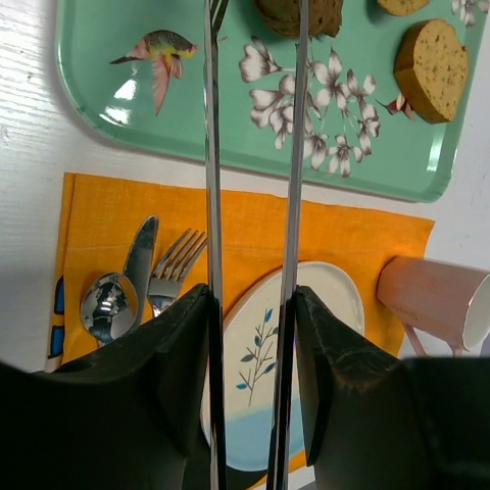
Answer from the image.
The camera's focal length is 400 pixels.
### Would cropping away the left half of the photo leave the mug in it?
yes

### Suppose a check flags an error unless the mug sits left of the gripper from the camera's view. Would the check pass?
no

